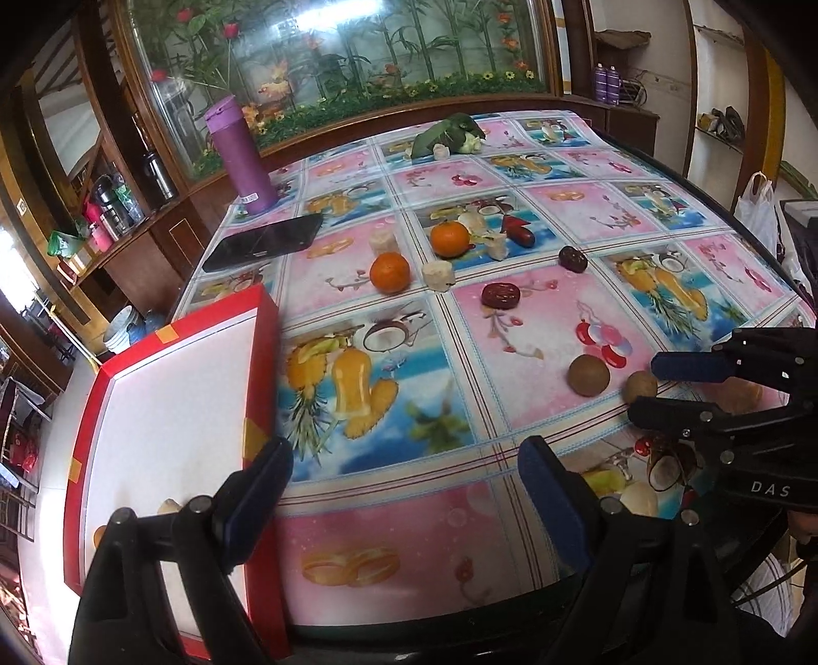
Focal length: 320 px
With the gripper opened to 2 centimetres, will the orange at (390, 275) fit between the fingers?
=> no
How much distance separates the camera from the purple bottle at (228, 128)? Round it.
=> Somewhere near 34 centimetres.
